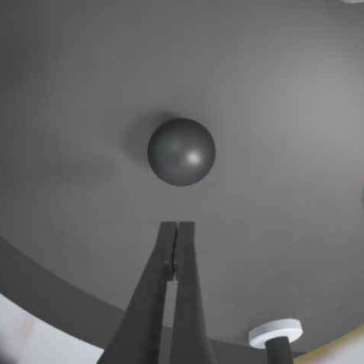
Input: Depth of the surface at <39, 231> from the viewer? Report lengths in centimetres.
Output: Depth: 21 centimetres.
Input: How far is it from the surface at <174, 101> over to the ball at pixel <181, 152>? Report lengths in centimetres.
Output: Just about 4 centimetres.
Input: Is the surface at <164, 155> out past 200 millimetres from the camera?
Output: No.
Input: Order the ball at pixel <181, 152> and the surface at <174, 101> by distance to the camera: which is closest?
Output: The ball at pixel <181, 152> is nearer.
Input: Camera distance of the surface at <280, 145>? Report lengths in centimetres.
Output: 14 centimetres.
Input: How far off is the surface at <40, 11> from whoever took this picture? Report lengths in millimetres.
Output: Somewhere near 102 millimetres.
